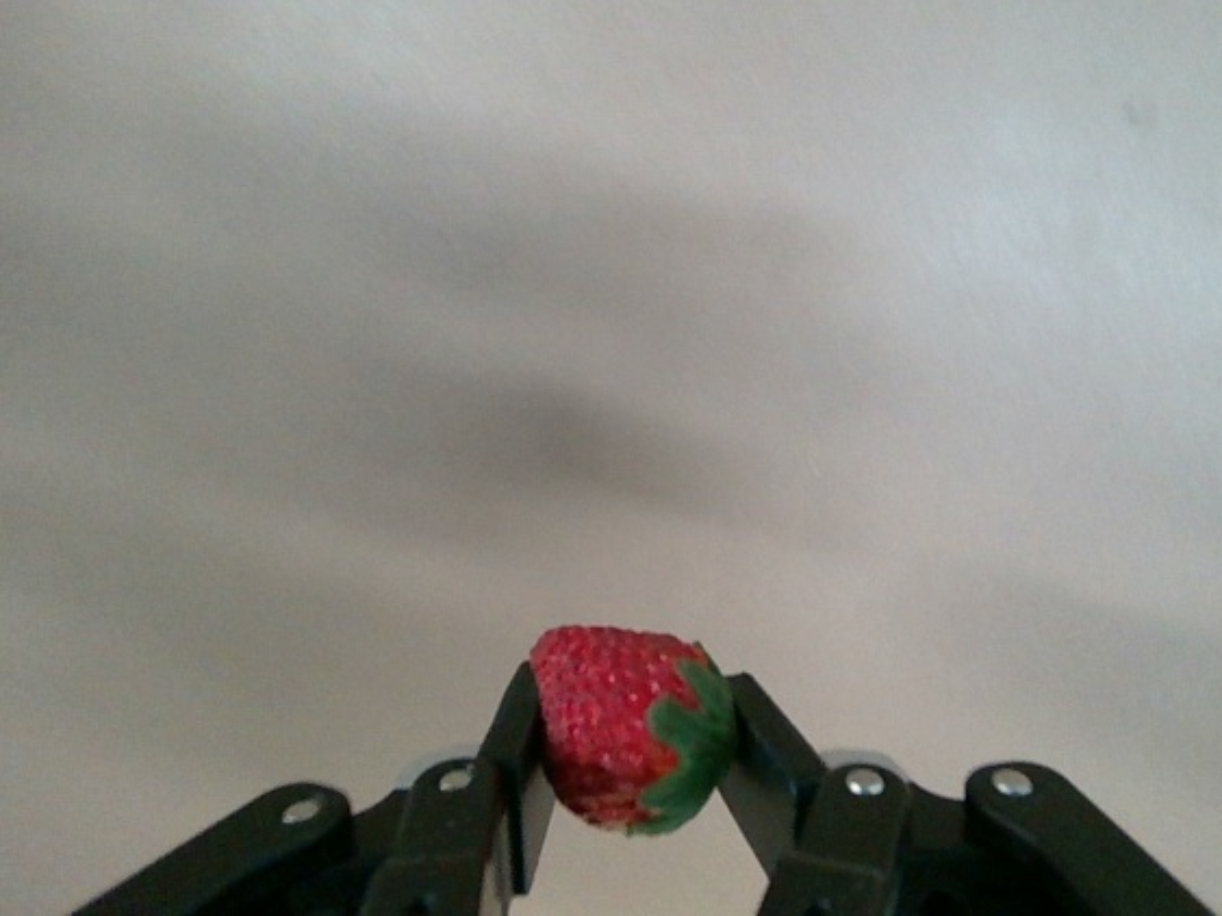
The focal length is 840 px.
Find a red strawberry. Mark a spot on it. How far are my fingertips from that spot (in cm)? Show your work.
Where the fingertips would meet: at (644, 704), depth ≈ 16.4 cm
Red strawberry: at (634, 700), depth ≈ 12.8 cm
Ahead = object depth − fingertip depth = 12.8 − 16.4 = -3.6 cm
Right of the fingertips ≈ 0.1 cm
Down from the fingertips ≈ -1.4 cm
Total distance = √(ahead² + right² + down²) = √((-3.6)² + 0.1² + (-1.4)²) = 3.9 cm
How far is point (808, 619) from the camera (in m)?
0.30
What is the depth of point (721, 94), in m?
0.26
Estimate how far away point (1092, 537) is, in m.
0.28
